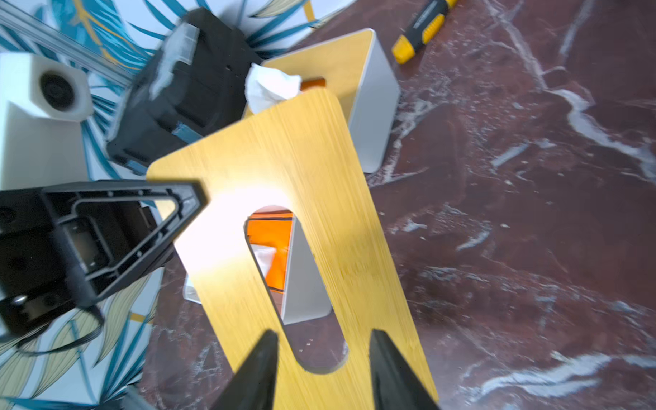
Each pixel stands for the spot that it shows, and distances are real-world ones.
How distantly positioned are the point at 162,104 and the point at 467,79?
17.52 inches

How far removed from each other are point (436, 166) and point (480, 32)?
6.34 inches

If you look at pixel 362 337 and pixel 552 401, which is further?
pixel 552 401

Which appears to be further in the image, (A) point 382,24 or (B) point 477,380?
(A) point 382,24

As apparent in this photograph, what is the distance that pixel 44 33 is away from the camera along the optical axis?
0.532 m

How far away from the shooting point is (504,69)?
267mm

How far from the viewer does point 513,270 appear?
0.222m

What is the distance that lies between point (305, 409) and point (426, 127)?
29.2 centimetres

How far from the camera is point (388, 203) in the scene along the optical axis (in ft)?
1.005

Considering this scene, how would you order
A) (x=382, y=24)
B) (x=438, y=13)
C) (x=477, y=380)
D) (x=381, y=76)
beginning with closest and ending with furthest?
(x=477, y=380), (x=381, y=76), (x=438, y=13), (x=382, y=24)

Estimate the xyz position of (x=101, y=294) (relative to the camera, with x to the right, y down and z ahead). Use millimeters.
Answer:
(-127, 47, 132)

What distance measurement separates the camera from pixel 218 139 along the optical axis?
5.48 inches

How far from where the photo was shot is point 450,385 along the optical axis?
227 millimetres

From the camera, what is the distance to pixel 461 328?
0.233 meters

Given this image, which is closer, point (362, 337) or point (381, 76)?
point (362, 337)

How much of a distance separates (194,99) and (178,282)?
0.404 m

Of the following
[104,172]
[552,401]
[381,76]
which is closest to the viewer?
[552,401]

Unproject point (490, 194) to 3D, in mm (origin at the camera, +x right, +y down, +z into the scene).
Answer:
(162, -10, 246)

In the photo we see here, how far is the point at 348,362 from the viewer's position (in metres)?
0.152

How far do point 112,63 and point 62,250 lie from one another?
0.750m

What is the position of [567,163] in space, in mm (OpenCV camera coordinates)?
(211, -34, 219)

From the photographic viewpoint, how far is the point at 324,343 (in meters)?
0.309

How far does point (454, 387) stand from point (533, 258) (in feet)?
0.427
